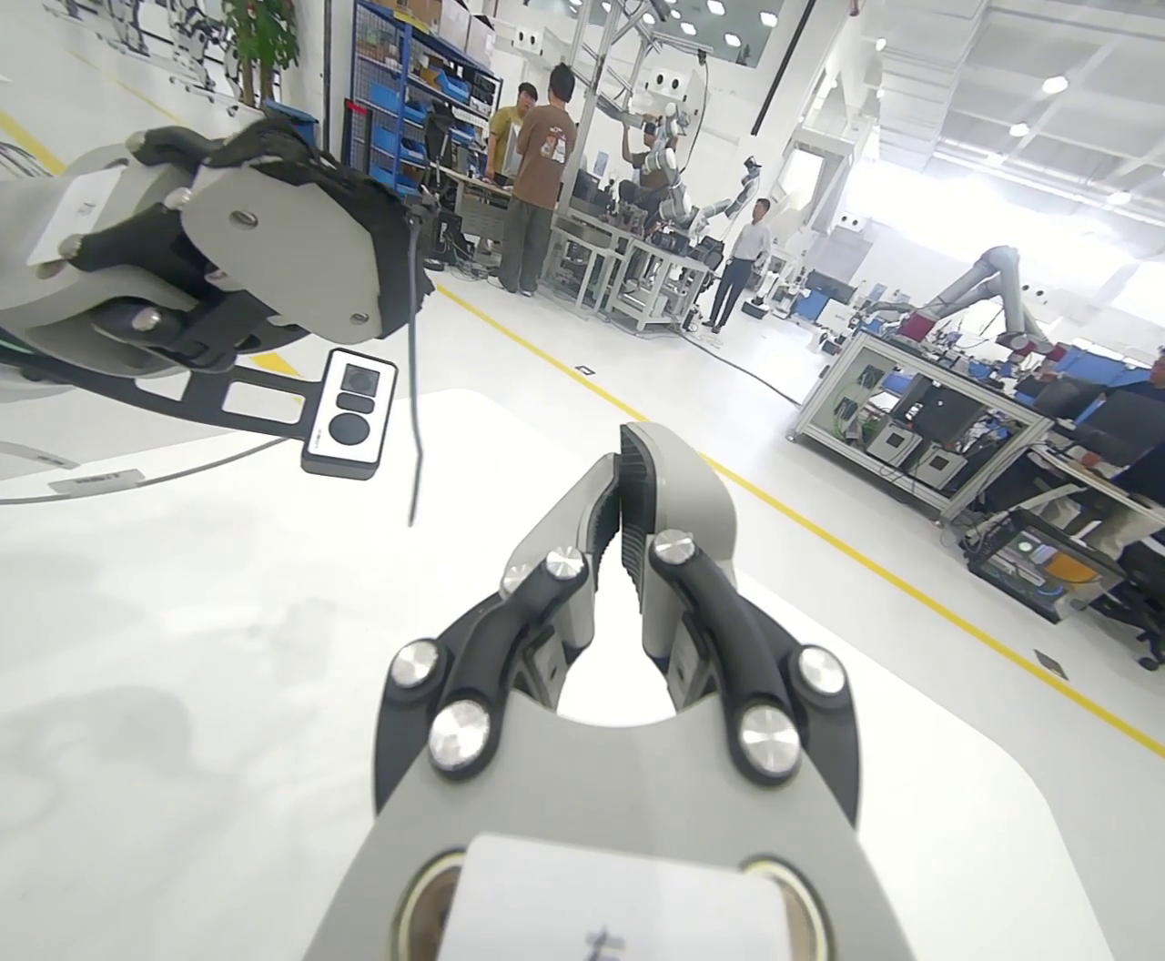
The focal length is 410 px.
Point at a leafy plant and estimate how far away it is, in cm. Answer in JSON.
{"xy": [265, 25], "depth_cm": 369.3}
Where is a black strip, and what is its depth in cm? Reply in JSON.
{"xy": [798, 35], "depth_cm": 470.1}
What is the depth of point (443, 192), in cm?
359.2
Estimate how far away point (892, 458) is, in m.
2.947
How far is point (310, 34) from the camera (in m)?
3.783
